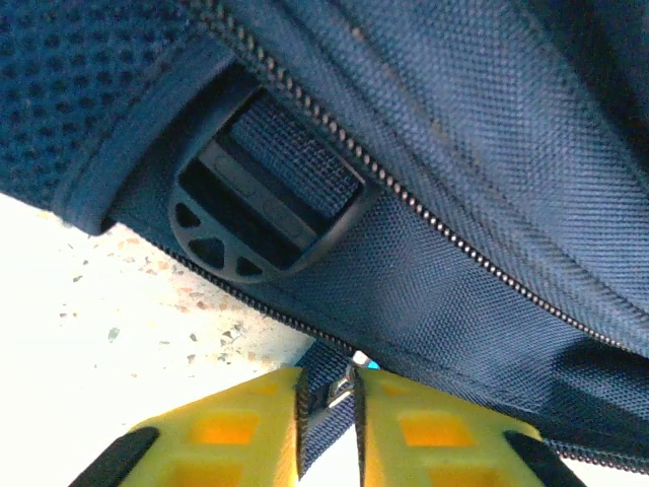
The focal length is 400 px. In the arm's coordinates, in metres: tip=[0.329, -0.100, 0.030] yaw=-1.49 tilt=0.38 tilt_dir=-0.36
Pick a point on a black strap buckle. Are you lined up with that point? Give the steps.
Black strap buckle: pixel (264, 208)
Going straight down, the gripper lands at: (321, 364)
Error right in the picture ≈ -0.015 m
Error up in the picture ≈ 0.043 m
Picture right, in the arm's axes = (cos(yaw), sin(yaw)) = (cos(-1.49), sin(-1.49)) = (0.081, -0.997)
Picture up, in the arm's axes = (-sin(yaw), cos(yaw)) = (0.997, 0.081)
Move = error right × picture right + error up × picture up = -0.015 × (0.081, -0.997) + 0.043 × (0.997, 0.081) = (0.042, 0.018) m
Target = tip + move = (0.329, -0.100) + (0.042, 0.018) = (0.371, -0.082) m
Length of the move = √(0.042² + 0.018²) = 0.046 m
Lined up (within 0.02 m)? 0.046 ≥ 0.02, so no
